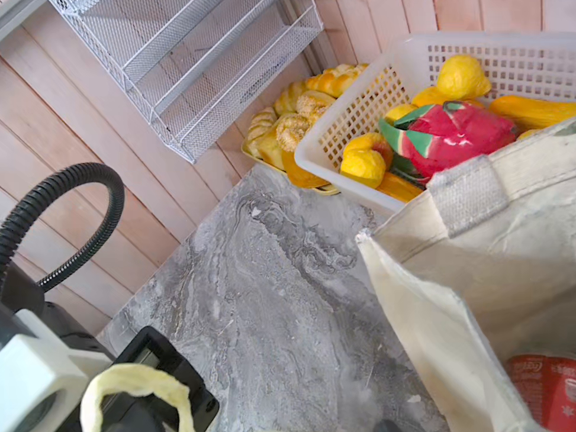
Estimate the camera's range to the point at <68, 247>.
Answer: roughly 679 millimeters
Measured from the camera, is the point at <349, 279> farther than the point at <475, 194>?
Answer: yes
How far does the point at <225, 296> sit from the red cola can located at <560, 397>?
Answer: roughly 423 millimeters
